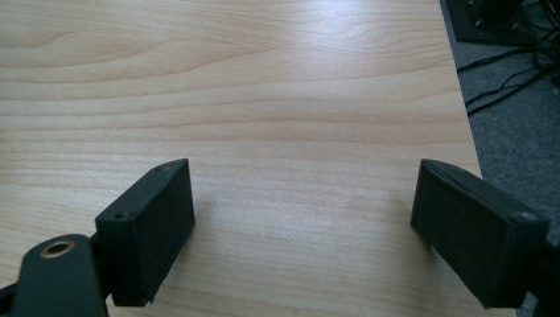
Operator: Is the spot at pixel (x=134, y=102) at less than 10 inches from the camera?
Robot: yes
Operator: Identify whichever of the spot at pixel (x=24, y=197) and the spot at pixel (x=106, y=258) lies farther from the camera.
Robot: spot at pixel (x=24, y=197)
Operator: From the spot at pixel (x=493, y=172), how far is the spot at pixel (x=24, y=197)? (Unit: inches) Just the number.
Robot: 44.4
Operator: The spot at pixel (x=493, y=172) — depth? (Unit: inches) Just the number.
Robot: 36.1
Operator: I'd like to know which is nearer the camera: the spot at pixel (x=392, y=251) or the spot at pixel (x=200, y=103).
Robot: spot at pixel (x=392, y=251)
Operator: If I'm looking through this camera, how far away is the spot at pixel (x=54, y=45)? (Unit: inches) Just the number.
Robot: 5.8
